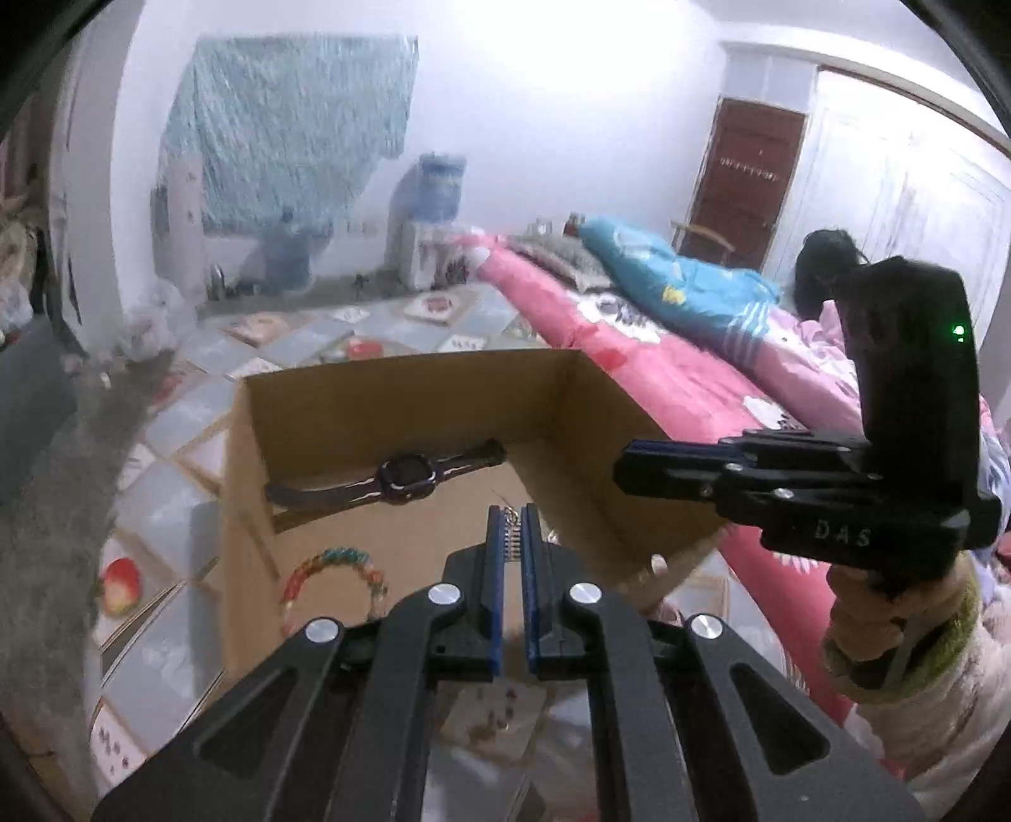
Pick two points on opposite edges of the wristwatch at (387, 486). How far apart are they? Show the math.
Physical size ~ 3.6 cm
Opposite edges: (383, 462), (391, 503)
Size in the image = sqrt((391 - 383)**2 + (503 - 462)**2) = 42 px
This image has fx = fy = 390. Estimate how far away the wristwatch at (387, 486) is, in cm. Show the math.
Depth = focal length * physical size / size in the image = 390 * 3.6 / 42 = 33.4 cm
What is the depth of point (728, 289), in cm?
96.8
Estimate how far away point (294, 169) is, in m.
1.405
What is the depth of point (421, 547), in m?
0.288
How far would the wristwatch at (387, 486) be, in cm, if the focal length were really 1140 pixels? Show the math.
Depth = focal length * physical size / size in the image = 1140 * 3.6 / 42 = 97.7 cm
